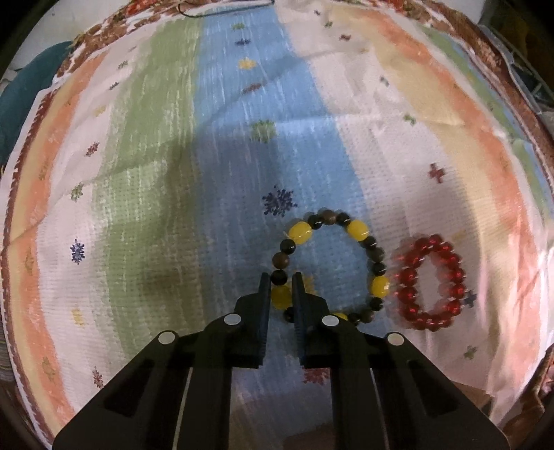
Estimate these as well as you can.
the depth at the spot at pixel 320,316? 3.2 inches.
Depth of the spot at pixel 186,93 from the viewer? 6.5 inches.
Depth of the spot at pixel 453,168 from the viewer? 5.9 inches.
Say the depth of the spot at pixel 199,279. 5.0 inches.
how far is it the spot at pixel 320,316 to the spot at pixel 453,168 7.5 inches.
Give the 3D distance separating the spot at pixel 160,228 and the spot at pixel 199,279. 1.9 inches.
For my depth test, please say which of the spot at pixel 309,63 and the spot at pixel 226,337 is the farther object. The spot at pixel 309,63.
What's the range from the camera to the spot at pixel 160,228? 5.3 inches.
